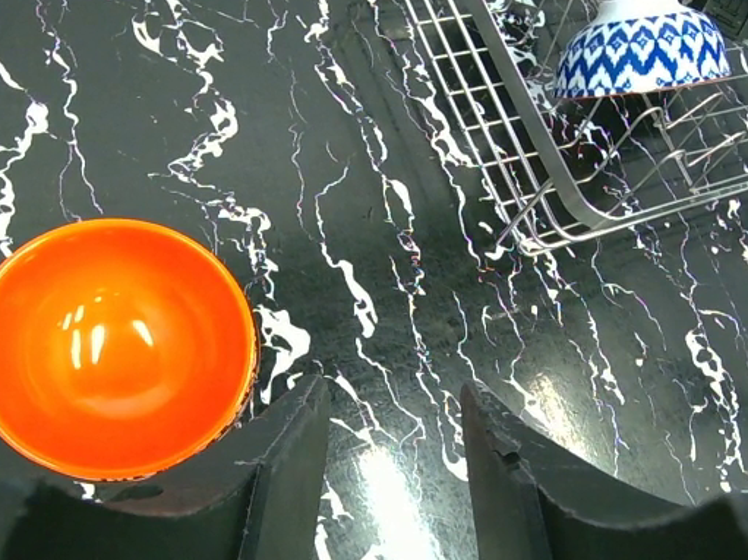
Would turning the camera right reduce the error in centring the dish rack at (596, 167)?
Yes.
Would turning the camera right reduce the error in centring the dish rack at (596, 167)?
Yes.
